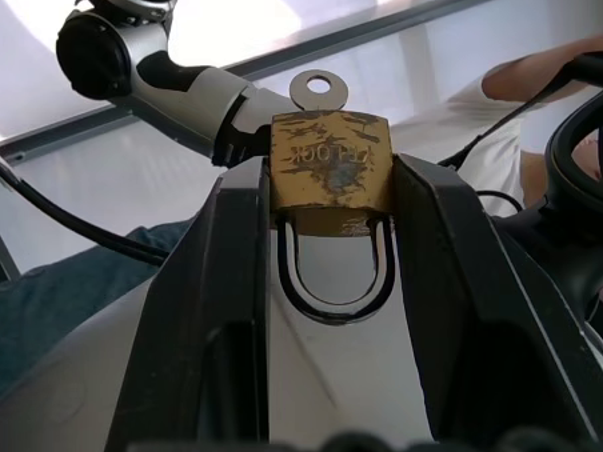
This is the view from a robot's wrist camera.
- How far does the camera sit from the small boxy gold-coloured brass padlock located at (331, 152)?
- 10.4 cm
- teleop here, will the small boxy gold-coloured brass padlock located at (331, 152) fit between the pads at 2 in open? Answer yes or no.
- Yes
